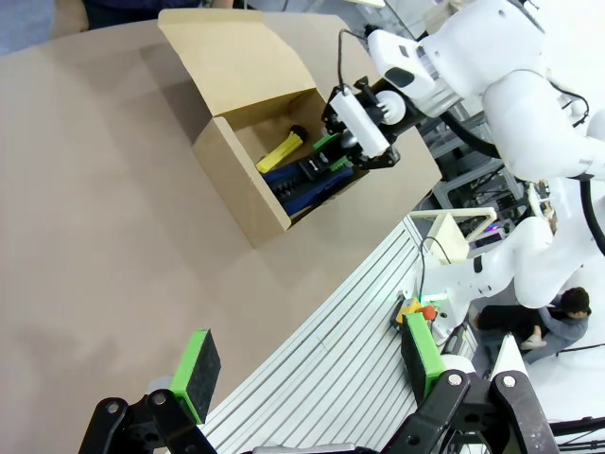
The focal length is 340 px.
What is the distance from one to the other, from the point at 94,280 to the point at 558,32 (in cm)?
409.4

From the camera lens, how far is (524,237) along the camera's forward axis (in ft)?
2.408

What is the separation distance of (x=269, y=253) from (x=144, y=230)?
19.5 centimetres

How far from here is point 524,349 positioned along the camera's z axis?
2.108m

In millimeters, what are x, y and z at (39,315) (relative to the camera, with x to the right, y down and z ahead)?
(-299, 95, 300)

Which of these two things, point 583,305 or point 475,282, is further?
point 583,305

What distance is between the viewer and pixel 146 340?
0.375 meters

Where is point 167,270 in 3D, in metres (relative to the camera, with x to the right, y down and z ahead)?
(-0.175, 0.050, 0.420)

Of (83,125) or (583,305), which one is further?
(583,305)

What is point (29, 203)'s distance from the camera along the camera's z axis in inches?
12.72

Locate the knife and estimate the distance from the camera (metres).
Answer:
(281, 152), 0.581 metres

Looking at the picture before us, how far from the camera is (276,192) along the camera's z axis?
47.4 cm

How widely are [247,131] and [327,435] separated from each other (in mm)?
616

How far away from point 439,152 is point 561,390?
207.5cm

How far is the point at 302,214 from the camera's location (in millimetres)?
496

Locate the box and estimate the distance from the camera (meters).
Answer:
(237, 161), 0.441 meters

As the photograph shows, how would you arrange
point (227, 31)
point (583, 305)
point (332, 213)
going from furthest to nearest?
point (583, 305), point (332, 213), point (227, 31)

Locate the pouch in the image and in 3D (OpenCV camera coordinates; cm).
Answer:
(302, 184), at (0.0, -6.6, 48.6)

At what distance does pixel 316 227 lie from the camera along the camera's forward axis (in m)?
0.601

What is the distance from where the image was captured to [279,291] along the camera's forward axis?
516 millimetres
